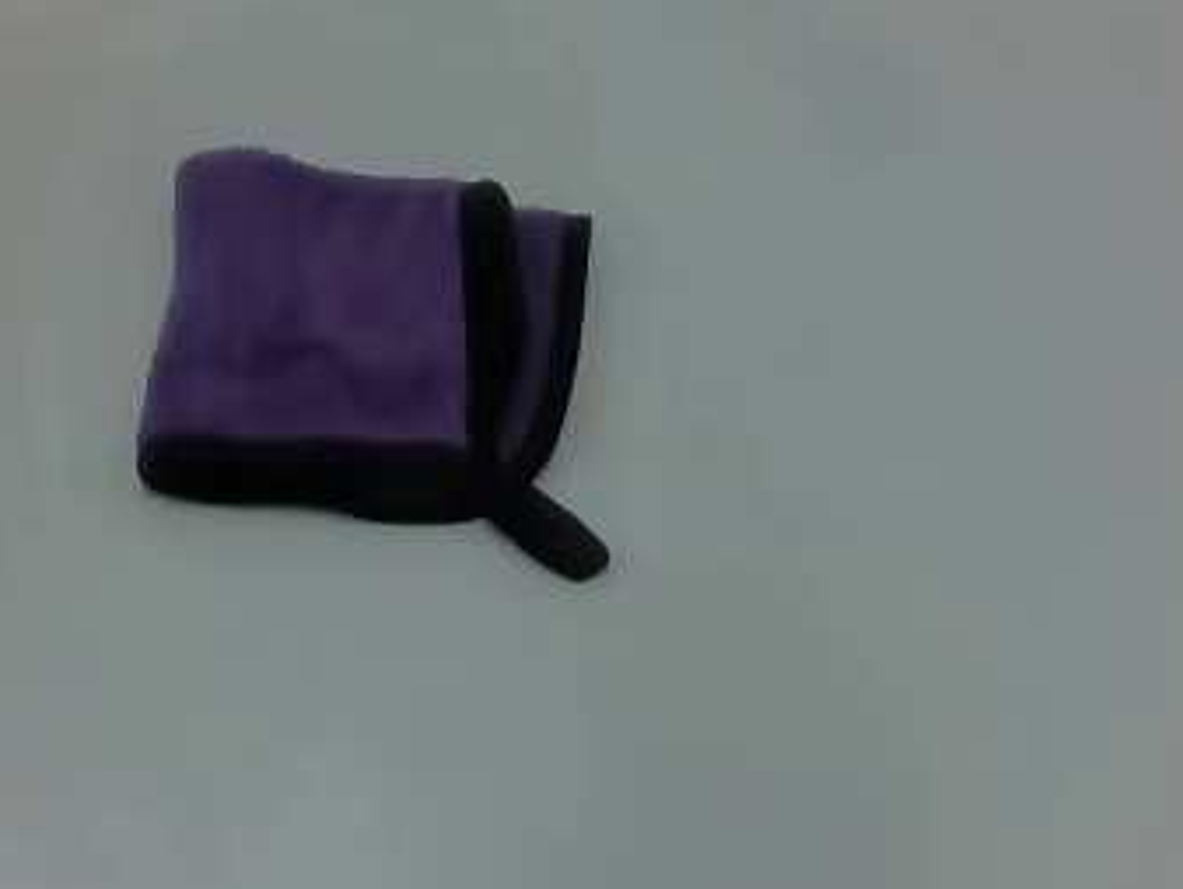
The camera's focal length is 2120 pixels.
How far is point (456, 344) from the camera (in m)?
0.579
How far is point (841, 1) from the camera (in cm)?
67.7
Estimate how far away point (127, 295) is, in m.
0.607
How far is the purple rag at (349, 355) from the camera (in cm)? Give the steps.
Actual size ≈ 11.1 cm
Endpoints: (165, 329), (567, 386)
Size in pixels = sqrt((567 - 165)^2 + (386 - 329)^2) = 406 px
Depth = focal length * actual size / size in pixels = 2120 * 11.1 / 406 = 58.0 cm
